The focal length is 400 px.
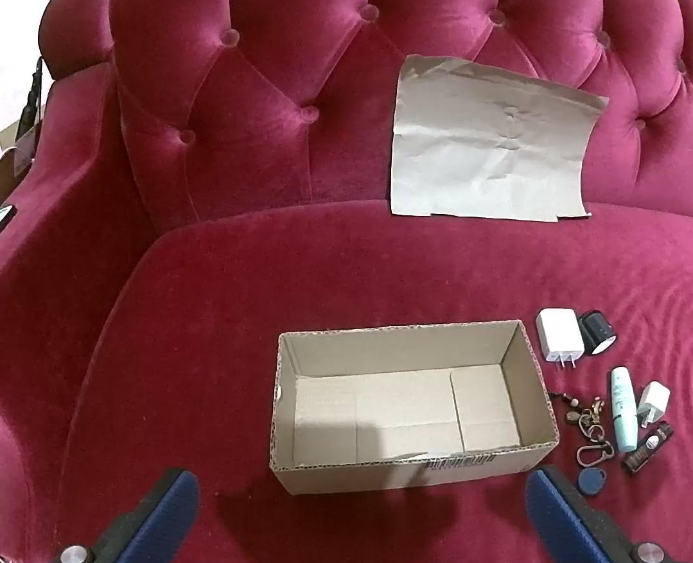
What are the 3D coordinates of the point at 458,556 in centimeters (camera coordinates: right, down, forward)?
(8.8, 21.1, 24.3)

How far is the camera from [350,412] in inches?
13.28

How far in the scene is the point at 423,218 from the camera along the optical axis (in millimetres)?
528

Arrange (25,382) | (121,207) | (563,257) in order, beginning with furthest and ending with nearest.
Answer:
(121,207) → (563,257) → (25,382)

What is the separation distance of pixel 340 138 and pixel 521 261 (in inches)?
11.57

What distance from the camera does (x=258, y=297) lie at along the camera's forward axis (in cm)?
44.9

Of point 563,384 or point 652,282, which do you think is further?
point 652,282

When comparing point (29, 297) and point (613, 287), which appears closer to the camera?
point (29, 297)

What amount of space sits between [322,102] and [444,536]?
528 millimetres

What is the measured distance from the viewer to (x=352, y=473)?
0.831ft

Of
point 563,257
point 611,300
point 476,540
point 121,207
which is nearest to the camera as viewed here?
point 476,540

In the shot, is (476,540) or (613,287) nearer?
(476,540)

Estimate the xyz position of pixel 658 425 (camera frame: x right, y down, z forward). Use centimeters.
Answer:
(32.2, 13.0, 28.9)

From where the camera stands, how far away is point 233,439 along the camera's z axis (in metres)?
0.33

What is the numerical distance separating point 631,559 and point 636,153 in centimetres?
68.6

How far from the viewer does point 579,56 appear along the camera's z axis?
43.5 cm

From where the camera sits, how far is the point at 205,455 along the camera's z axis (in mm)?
317

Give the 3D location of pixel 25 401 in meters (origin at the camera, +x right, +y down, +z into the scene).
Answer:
(-0.342, 0.105, 0.298)

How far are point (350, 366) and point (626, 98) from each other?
1.920 ft

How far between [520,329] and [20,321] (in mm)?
502

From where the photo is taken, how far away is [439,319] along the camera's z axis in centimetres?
40.5

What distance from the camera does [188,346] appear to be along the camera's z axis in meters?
0.41

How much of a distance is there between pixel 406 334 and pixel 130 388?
301 millimetres
